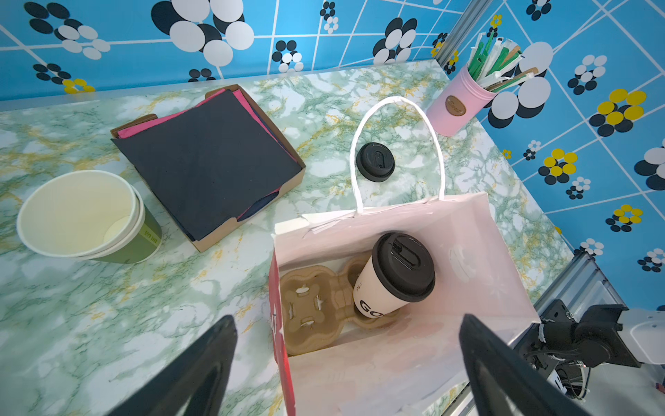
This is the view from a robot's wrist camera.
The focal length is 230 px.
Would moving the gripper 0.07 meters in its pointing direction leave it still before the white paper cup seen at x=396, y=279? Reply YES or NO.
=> YES
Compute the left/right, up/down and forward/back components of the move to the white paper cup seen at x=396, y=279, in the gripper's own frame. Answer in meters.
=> 0.064 to the right, then 0.125 down, then 0.147 forward
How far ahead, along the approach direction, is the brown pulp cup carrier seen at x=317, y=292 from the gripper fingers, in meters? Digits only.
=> 0.192
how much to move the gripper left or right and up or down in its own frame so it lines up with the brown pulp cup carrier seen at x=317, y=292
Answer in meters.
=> 0.039 to the left, then 0.196 down
